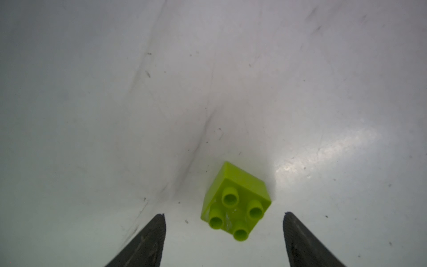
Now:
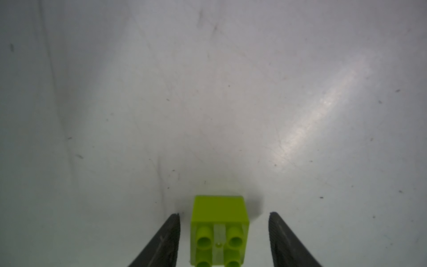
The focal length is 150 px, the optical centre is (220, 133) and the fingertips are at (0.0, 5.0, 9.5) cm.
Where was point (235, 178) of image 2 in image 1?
[266, 163]
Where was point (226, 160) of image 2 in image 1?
[267, 142]
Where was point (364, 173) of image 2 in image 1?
[370, 212]
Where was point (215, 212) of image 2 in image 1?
[244, 180]
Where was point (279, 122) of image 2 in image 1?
[326, 132]
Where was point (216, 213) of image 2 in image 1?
[245, 182]
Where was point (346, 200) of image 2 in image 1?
[344, 229]
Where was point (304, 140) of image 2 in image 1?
[338, 158]
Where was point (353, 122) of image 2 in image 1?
[383, 163]
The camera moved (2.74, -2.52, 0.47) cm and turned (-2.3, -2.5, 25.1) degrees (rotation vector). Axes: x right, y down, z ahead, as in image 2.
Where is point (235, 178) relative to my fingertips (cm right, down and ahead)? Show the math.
In image 1: (266, 163)
Lens distortion: small
With the camera's turn undone = (266, 163) rotated by (2.3, 2.5, -25.1) degrees = (280, 133)
Shift in x = 280 − 235 = 45 px
Pixels from centre = 280 − 220 = 60 px
Depth = (focal length × move right − pixels from centre × move ahead) / shift = (150 × 2.74 − 60 × 0.47) / 45 = (411 − 28.2) / 45 = 382.8 / 45 = 8.5 cm
Right of the camera ≈ 0.8 cm
Down from the camera ≈ 2.4 cm
From the fingertips = (right, down, depth) − fingertips = (0.8, 2.4, 8.5) − (0.0, 5.0, 9.5) = (0.8, -2.6, -1.0) cm
Would the fingertips close on that exact spot? no
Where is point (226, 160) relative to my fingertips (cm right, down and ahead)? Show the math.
In image 1: (267, 142)
Lens distortion: small
With the camera's turn undone = (267, 142) rotated by (2.3, 2.5, -25.1) degrees = (272, 114)
Shift in x = 272 − 226 = 46 px
Pixels from centre = 272 − 220 = 52 px
Depth = (focal length × move right − pixels from centre × move ahead) / shift = (150 × 2.74 − 52 × 0.47) / 46 = (411 − 24.44) / 46 = 386.56 / 46 = 8.4 cm
Right of the camera = (x − centre x) × depth / focal length = (226 − 220) × 8.4 / 150 = 0.3 cm
Down from the camera = (y − centre y) × depth / focal length = (160 − 133) × 8.4 / 150 = 1.5 cm
From the fingertips = (right, down, depth) − fingertips = (0.3, 1.5, 8.4) − (0.0, 5.0, 9.5) = (0.3, -3.5, -1.1) cm
Would the fingertips close on that exact spot? no
